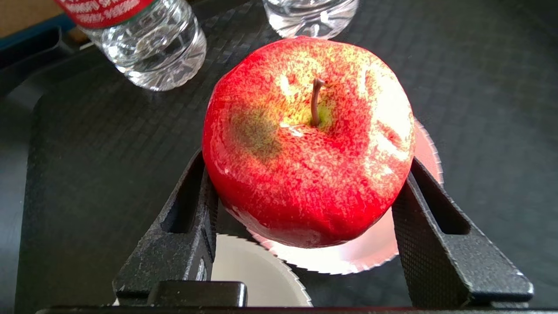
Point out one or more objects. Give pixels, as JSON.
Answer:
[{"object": "apple", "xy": [307, 143]}, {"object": "bottle label", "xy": [102, 8]}]

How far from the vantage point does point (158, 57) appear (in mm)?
189

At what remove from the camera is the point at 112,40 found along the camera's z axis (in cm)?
17.2

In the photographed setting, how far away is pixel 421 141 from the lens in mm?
151

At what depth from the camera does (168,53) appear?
191 millimetres
